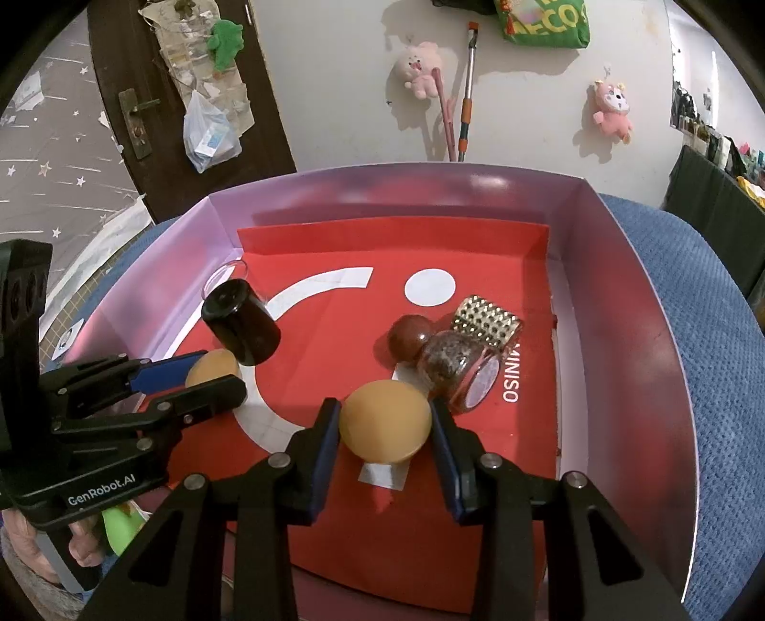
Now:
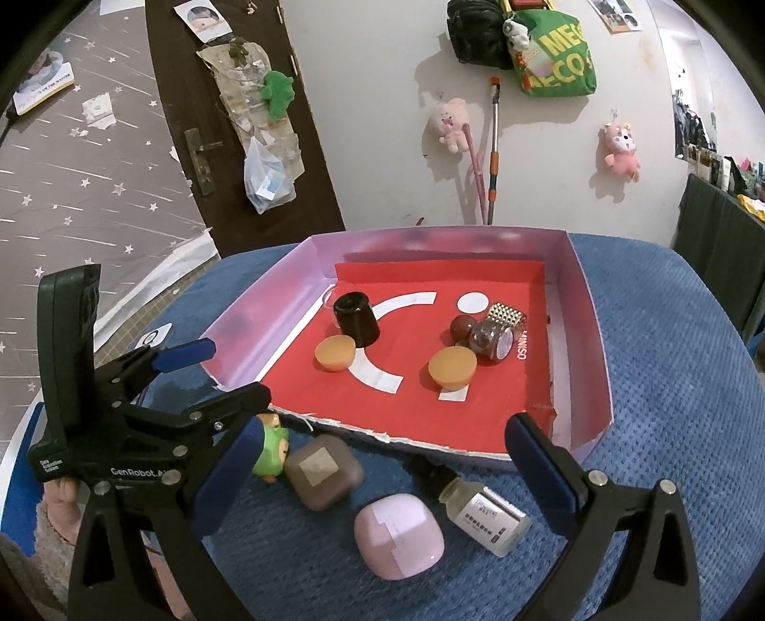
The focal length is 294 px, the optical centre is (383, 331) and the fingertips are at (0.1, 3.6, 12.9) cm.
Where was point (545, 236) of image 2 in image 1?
[552, 185]
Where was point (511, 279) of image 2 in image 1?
[493, 249]
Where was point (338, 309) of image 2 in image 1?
[205, 312]
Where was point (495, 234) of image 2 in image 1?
[471, 178]
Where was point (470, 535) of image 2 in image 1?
out of view
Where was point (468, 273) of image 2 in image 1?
[426, 237]
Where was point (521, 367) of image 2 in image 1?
[510, 418]
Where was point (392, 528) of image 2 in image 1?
out of view
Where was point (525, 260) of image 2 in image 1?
[517, 221]
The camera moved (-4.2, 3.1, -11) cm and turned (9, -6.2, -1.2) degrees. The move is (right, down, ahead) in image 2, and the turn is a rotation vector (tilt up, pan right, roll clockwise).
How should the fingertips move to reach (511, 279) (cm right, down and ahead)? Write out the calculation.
In image 1: (493, 249)
Lens distortion: too large to triangulate
Estimated depth ≈ 29.3 cm
Right of the camera ≈ 13.9 cm
Down from the camera ≈ -5.7 cm
From the fingertips = (right, down, depth) − fingertips = (13.9, -5.7, 29.3) − (0.1, 3.6, 12.9) = (13.8, -9.3, 16.4) cm
If I closed now, would that point be between the fingertips? no
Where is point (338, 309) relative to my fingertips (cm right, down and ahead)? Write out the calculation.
In image 1: (205, 312)
Lens distortion: too large to triangulate
Estimated depth ≈ 26.5 cm
Right of the camera = (x − centre x) × depth / focal length = (338 − 383) × 26.5 / 294 = -4.1 cm
Down from the camera = (y − centre y) × depth / focal length = (309 − 331) × 26.5 / 294 = -2.0 cm
From the fingertips = (right, down, depth) − fingertips = (-4.1, -2.0, 26.5) − (0.1, 3.6, 12.9) = (-4.2, -5.6, 13.6) cm
If I closed now, would that point be between the fingertips? no
